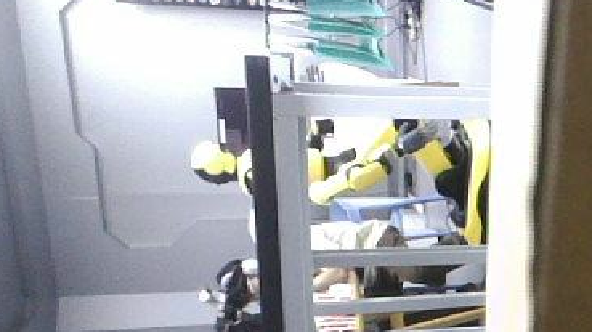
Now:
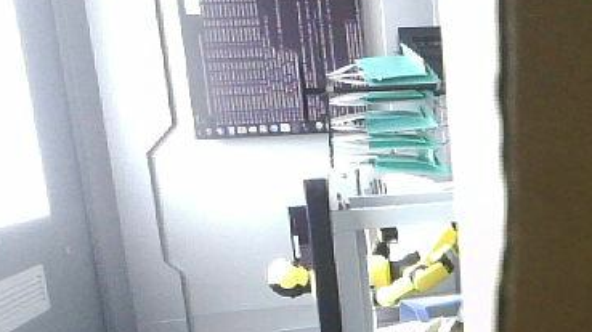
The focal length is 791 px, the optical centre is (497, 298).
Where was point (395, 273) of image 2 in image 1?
[329, 169]
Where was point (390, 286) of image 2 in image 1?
[323, 182]
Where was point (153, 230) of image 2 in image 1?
[64, 98]
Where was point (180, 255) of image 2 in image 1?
[94, 129]
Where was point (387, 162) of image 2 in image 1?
[326, 49]
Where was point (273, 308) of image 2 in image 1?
[195, 194]
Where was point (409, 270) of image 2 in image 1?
[345, 167]
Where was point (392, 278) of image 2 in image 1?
[326, 174]
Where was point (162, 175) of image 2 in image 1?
[76, 38]
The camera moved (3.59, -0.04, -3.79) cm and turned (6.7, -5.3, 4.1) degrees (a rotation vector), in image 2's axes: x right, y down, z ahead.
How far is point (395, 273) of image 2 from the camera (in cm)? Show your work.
In image 1: (329, 169)
Lens distortion: small
Corrected for the turn = (329, 169) rotated by (-6.7, 5.3, -4.1) degrees = (400, 273)
Shift in x = 400 - 395 = 5 px, too small to triangulate
Depth ≈ 362.3 cm
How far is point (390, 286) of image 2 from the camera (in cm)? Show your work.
In image 1: (323, 182)
Lens distortion: small
Corrected for the turn = (323, 182) rotated by (-6.7, 5.3, -4.1) degrees = (395, 286)
Shift in x = 395 - 390 = 5 px, too small to triangulate
Depth ≈ 360.0 cm
